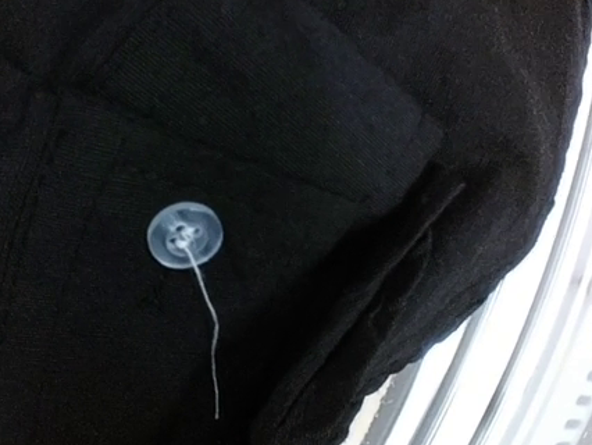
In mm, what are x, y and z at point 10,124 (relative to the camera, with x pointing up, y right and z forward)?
(18, -52, 78)

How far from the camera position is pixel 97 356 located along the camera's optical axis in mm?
88

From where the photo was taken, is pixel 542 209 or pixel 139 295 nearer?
pixel 139 295

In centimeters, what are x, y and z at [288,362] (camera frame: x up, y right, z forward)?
(-2.9, -0.1, 9.8)

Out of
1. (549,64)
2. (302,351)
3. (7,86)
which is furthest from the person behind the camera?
(549,64)

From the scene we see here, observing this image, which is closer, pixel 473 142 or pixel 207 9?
pixel 207 9

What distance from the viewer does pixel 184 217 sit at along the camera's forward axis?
9.1 cm

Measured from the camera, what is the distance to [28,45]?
0.077 metres

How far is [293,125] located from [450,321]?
0.067 meters

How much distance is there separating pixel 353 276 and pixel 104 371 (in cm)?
5.4

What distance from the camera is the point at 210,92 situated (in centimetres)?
9.0

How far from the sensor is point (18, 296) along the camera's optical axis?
0.268 ft

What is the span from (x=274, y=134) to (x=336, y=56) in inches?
0.85

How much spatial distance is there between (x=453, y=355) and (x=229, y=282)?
0.069 metres

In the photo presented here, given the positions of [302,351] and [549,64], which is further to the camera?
[549,64]

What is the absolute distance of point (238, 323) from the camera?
0.097 metres

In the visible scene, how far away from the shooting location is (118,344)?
8.9cm

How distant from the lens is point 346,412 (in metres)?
0.103

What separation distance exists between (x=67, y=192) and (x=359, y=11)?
71 millimetres

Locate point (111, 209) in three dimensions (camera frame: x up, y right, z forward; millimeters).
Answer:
(2, -34, 87)

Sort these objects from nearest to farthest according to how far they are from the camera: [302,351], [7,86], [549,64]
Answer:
[7,86] → [302,351] → [549,64]

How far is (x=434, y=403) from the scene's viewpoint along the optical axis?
0.127 m

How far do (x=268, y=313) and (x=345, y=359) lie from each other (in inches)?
0.74
